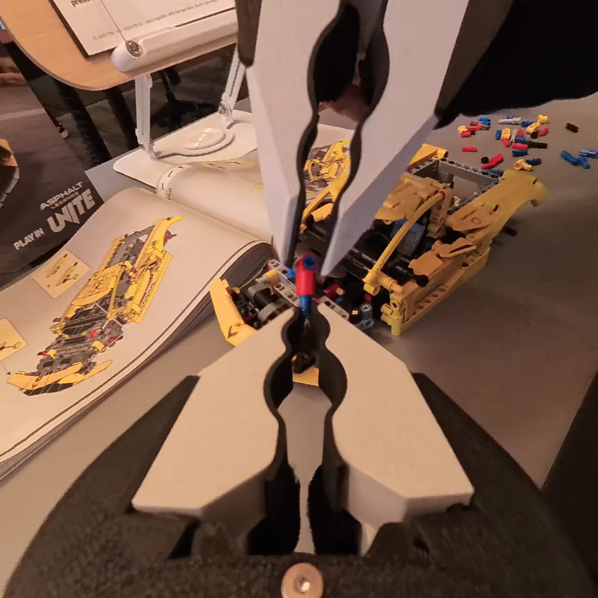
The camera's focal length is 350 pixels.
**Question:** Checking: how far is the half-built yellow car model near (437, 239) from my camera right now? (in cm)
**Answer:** Roughly 24.5 centimetres.

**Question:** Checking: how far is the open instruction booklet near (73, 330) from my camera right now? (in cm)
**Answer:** Roughly 28.9 centimetres.

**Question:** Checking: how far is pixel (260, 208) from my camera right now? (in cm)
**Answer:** Roughly 33.2 centimetres.

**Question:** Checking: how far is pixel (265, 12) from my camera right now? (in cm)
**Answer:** Roughly 12.4 centimetres.

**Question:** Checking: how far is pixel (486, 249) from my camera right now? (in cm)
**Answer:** Roughly 25.9 centimetres.

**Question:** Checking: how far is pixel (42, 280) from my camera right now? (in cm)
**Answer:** Roughly 34.4 centimetres.

